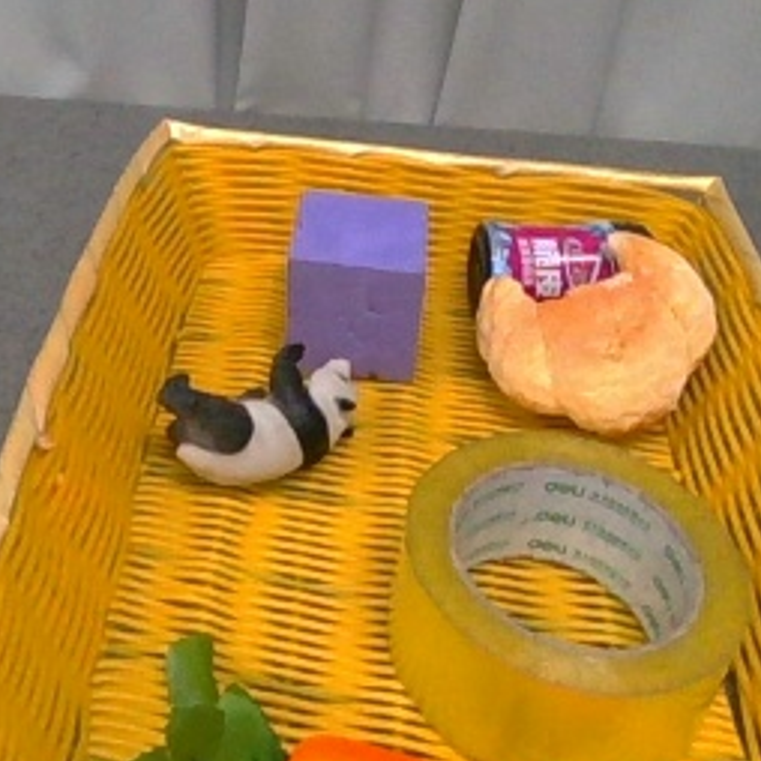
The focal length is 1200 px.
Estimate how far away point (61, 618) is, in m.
0.38
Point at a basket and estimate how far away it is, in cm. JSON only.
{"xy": [103, 555], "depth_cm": 41.7}
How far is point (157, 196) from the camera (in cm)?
57.1
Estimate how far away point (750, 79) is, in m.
0.72
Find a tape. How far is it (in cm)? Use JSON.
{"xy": [534, 705], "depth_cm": 34.8}
